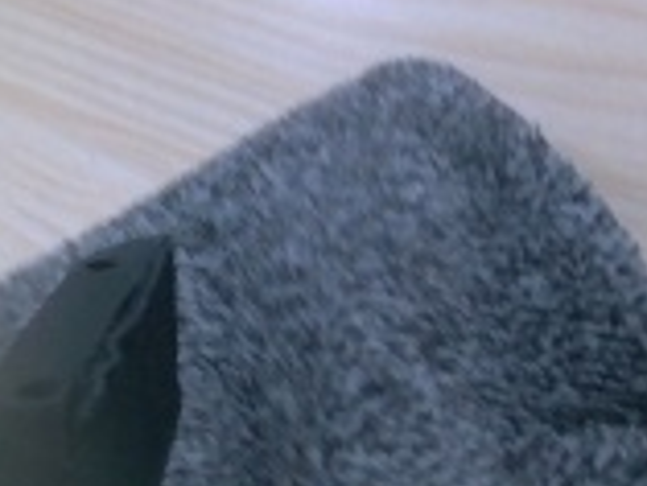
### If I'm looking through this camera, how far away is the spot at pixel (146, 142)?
204 mm

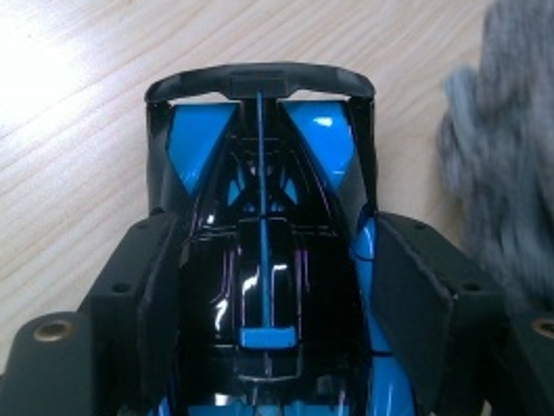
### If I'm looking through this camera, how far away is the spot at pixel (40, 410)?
49 mm

